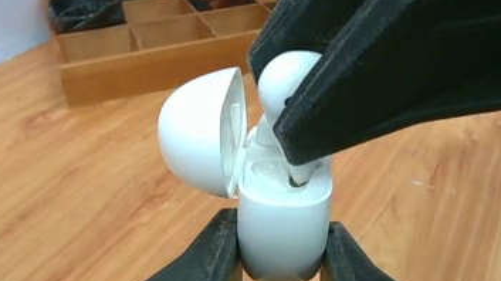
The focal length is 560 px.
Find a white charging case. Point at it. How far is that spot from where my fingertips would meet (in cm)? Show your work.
Where the fingertips would meet: pixel (281, 227), depth ≈ 14.9 cm
White charging case: pixel (210, 152), depth ≈ 11.0 cm
Ahead = object depth - fingertip depth = 11.0 - 14.9 = -3.9 cm
Right of the fingertips ≈ -1.4 cm
Down from the fingertips ≈ -2.0 cm
Total distance = √(ahead² + right² + down²) = √((-3.9)² + (-1.4)² + (-2.0)²) = 4.6 cm
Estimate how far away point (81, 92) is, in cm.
57.9
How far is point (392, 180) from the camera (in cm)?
47.7
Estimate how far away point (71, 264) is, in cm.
39.7
